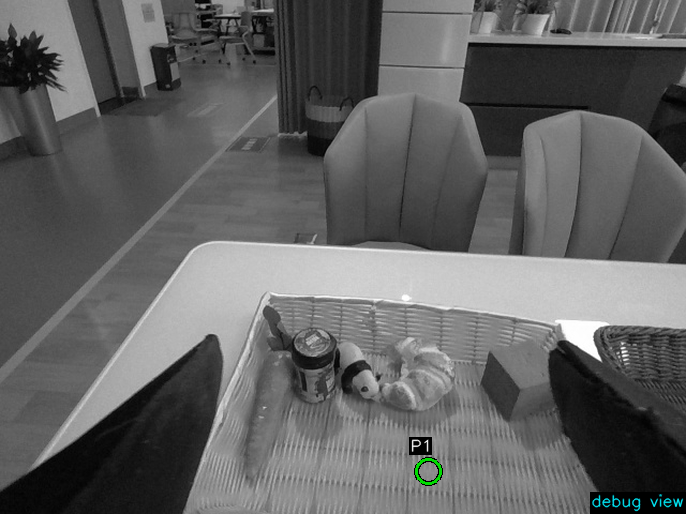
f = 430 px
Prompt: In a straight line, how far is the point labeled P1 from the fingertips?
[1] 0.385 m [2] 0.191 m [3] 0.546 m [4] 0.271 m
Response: 1

